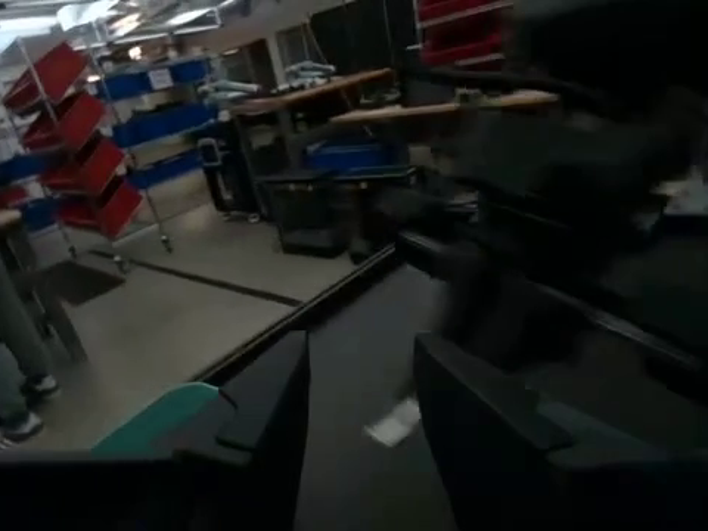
> Can you tell how far the surface at (189, 235) is from the camera? (Unit: m) No need to be exact.
4.3
> Estimate the depth separation of the surface at (201, 278) relative to the surface at (81, 422). (Unit: m) No need to be exact.
1.3
> Is the surface at (373, 491) farther from the camera than the surface at (272, 362), or is it the other way around?
surface at (373, 491)
> From where this photo was taken, how far away is the surface at (81, 263)? (Unit: m) No need to be exact.
4.1
